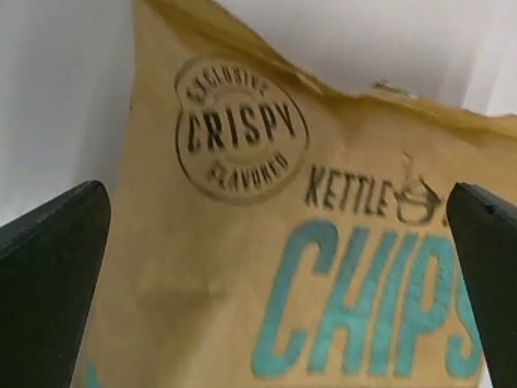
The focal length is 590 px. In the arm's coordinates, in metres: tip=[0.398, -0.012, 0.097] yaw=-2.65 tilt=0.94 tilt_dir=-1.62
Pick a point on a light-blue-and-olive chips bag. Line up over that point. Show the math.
Light-blue-and-olive chips bag: pixel (282, 331)
Going straight down, the gripper lands at: (242, 185)
Gap right in the image ≈ 0.016 m
Gap up in the image ≈ -0.049 m
Image right, in the arm's axes = (cos(yaw), sin(yaw)) = (cos(-2.65), sin(-2.65)) = (-0.882, -0.472)
Image up, in the arm's axes = (-sin(yaw), cos(yaw)) = (0.472, -0.882)
Move = gap right × image right + gap up × image up = 0.016 × (-0.882, -0.472) + (-0.049) × (0.472, -0.882) = (-0.037, 0.036) m
Target = tip + move = (0.398, -0.012) + (-0.037, 0.036) = (0.361, 0.024) m
Distance to move = √((-0.037)² + 0.036²) = 0.052 m
Already lined up (within 0.02 m)? 0.052 ≥ 0.02, so no
